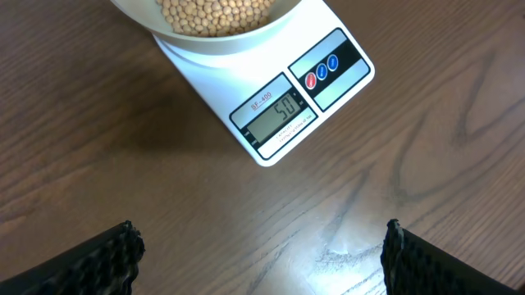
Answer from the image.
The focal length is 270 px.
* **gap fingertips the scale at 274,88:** 18.0 cm.
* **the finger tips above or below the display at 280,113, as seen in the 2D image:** Below.
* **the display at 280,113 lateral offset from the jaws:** Right 1.5 cm.
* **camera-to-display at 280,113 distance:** 25.2 cm.
